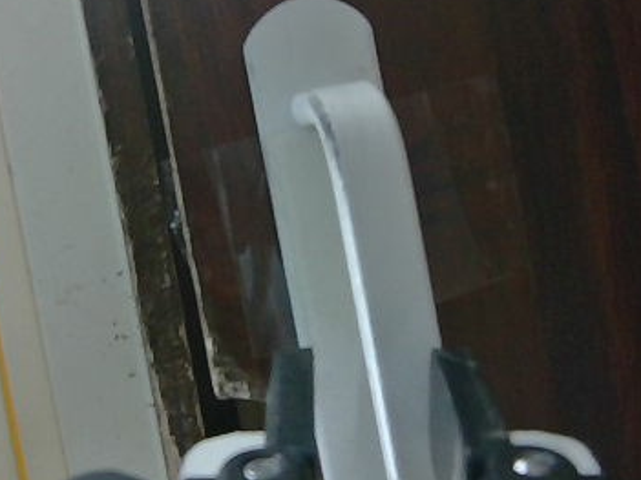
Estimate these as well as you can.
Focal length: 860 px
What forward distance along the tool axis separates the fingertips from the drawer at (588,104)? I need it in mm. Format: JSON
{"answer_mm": 114}
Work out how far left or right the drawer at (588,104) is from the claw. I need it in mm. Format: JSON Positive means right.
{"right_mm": 71}
